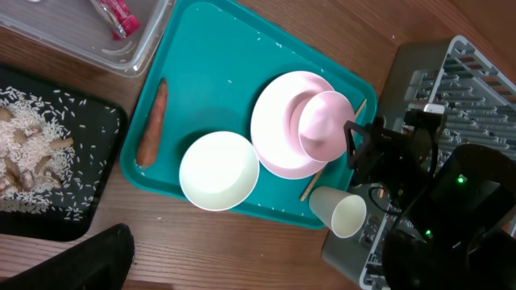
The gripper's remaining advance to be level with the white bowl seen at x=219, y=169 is 0.279 m.
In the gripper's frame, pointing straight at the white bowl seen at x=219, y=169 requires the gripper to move down.
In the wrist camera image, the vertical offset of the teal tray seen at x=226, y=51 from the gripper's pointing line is 0.026 m up.
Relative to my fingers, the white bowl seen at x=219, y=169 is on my left.
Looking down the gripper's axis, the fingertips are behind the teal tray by 0.352 m.
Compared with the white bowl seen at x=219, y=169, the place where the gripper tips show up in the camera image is lower.
